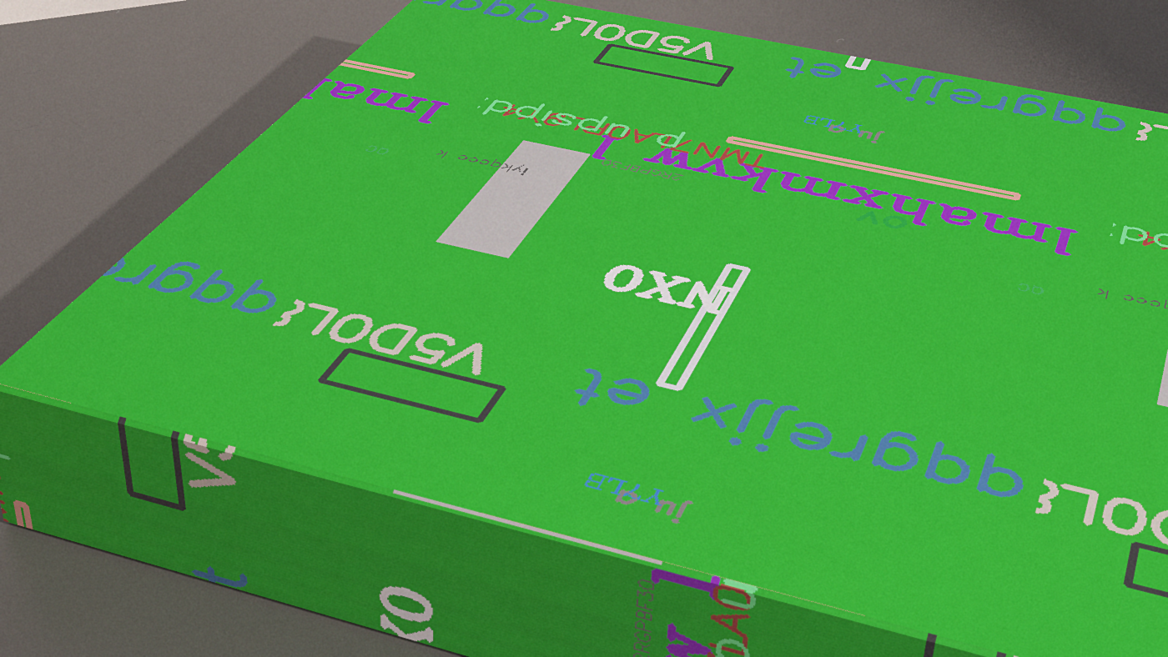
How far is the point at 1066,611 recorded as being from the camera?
26.3 centimetres

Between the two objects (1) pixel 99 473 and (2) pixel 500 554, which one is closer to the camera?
(2) pixel 500 554

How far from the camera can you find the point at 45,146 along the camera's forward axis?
1.411 ft

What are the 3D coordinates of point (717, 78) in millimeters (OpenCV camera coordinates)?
(29, -54, 402)

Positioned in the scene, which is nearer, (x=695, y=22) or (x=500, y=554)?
(x=500, y=554)

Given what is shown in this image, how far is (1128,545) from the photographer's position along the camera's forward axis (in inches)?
10.85

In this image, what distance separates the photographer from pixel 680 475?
0.940 ft

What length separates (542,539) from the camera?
0.28m

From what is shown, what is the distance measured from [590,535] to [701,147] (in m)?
0.12

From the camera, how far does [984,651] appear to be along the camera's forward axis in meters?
0.26

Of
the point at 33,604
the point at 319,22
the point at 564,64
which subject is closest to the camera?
the point at 33,604

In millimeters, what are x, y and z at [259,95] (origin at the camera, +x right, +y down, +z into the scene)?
(-80, -57, 455)

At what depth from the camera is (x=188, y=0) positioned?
0.50 meters

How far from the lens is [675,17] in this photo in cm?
50.0

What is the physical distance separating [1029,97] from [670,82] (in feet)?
0.25

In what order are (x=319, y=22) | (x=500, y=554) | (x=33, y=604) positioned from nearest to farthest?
(x=500, y=554) < (x=33, y=604) < (x=319, y=22)

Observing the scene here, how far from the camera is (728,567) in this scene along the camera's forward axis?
0.27 meters

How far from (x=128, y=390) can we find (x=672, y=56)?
16.1 centimetres

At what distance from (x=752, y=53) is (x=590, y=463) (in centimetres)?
15.4

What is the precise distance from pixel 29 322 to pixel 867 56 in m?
0.23

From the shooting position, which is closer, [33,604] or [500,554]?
[500,554]

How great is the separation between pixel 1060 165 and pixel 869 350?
8.3 centimetres

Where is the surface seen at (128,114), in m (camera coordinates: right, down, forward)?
(-0.110, -0.051, 0.444)
